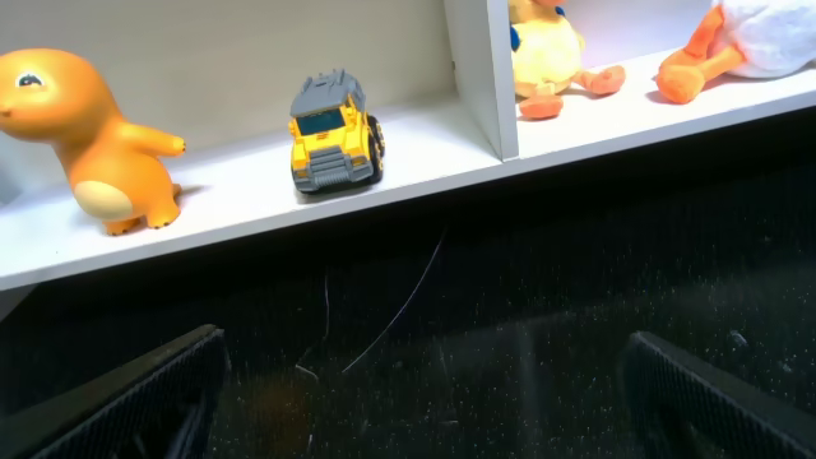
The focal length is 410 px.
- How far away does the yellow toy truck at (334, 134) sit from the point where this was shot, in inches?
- ~11.3 inches
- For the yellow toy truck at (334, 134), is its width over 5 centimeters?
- yes
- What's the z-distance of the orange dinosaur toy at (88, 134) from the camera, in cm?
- ~28.5 centimeters
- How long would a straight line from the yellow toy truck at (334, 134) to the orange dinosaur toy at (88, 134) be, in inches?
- ~6.8 inches
